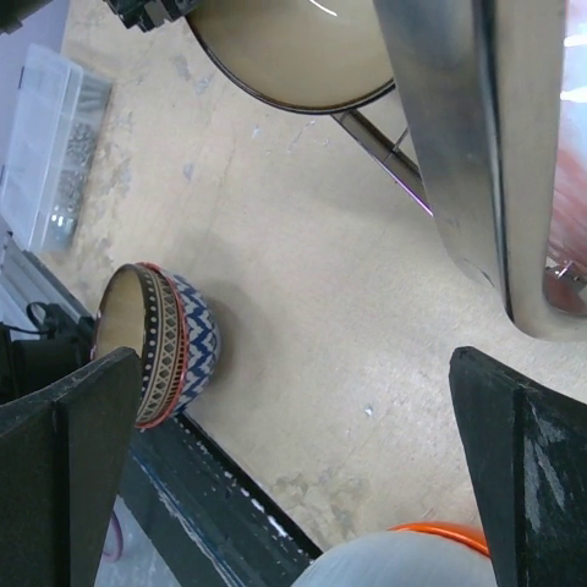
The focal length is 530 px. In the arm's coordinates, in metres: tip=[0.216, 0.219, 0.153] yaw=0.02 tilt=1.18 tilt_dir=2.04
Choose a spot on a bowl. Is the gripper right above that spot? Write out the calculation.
Bowl: at (137, 317)
Going straight down, the gripper lands at: (513, 354)
Gap right in the image ≈ -0.221 m
Gap up in the image ≈ 0.023 m
Image right, in the arm's axes = (cos(yaw), sin(yaw)) = (cos(0.02), sin(0.02)) = (1.000, 0.020)
Image up, in the arm's axes = (-sin(yaw), cos(yaw)) = (-0.020, 1.000)
Move = gap right × image right + gap up × image up = -0.221 × (1.000, 0.020) + 0.023 × (-0.020, 1.000) = (-0.221, 0.019) m
New position = tip + move = (0.216, 0.219) + (-0.221, 0.019) = (-0.005, 0.238) m
Length of the move = √((-0.221)² + 0.019²) = 0.222 m
Lined up (within 0.02 m)? 0.222 ≥ 0.02, so no
